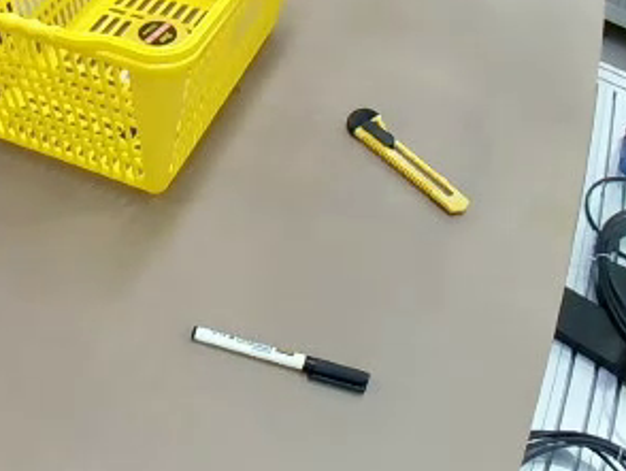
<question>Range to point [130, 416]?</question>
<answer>52.9 centimeters</answer>
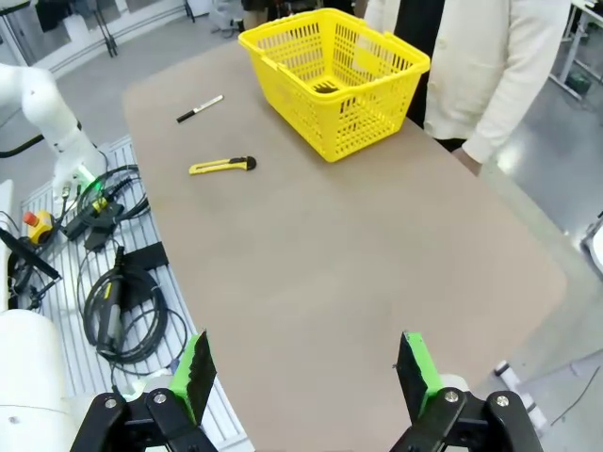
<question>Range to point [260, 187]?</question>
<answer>65.6 centimeters</answer>
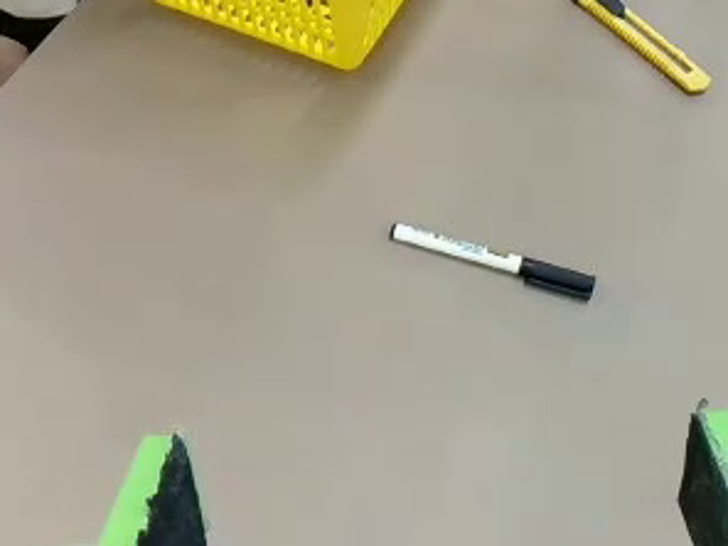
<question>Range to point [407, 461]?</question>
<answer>51.8 centimeters</answer>
